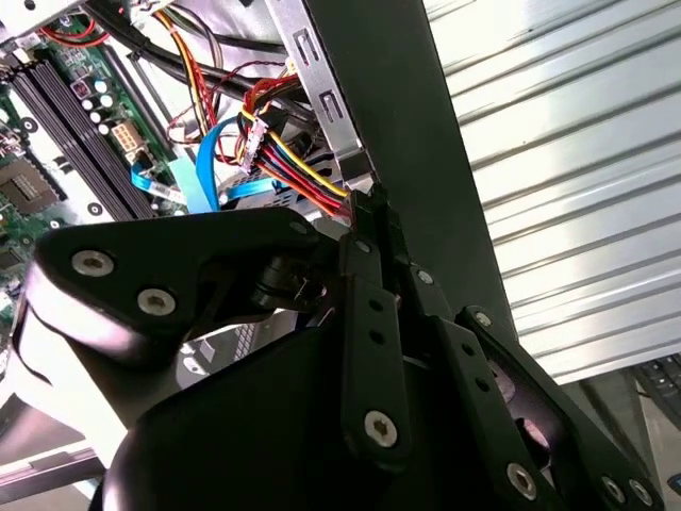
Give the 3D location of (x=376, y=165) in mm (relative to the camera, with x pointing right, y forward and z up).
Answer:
(15, 166, 35)

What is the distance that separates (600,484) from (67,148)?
0.36 metres

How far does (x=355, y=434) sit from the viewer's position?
0.06 meters

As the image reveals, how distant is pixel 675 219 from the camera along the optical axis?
37.3cm

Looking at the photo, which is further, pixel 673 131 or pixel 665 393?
pixel 665 393

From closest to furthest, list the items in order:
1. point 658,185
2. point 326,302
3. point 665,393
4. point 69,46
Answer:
point 326,302
point 69,46
point 658,185
point 665,393

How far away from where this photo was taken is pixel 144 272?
7.6cm

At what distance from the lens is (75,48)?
0.28 meters

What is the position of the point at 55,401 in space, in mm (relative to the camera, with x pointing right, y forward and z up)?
(-53, 78, -28)

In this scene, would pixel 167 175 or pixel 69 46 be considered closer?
pixel 69 46

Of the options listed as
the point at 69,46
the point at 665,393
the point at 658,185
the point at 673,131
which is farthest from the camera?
the point at 665,393

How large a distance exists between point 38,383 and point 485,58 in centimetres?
32.4

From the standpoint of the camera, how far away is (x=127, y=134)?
303mm

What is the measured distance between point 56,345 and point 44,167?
32.4cm

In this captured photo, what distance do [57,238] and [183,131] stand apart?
0.26 m

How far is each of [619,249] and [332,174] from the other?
0.30 metres

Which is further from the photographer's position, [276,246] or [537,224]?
[537,224]

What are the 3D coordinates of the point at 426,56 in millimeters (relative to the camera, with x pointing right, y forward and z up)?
(30, 145, 68)

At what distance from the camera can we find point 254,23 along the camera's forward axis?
0.29 meters

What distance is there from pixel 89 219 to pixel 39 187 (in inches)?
1.66

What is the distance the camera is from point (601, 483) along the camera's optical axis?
0.257ft

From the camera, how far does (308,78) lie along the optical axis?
153 millimetres

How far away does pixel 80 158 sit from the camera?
1.032 feet
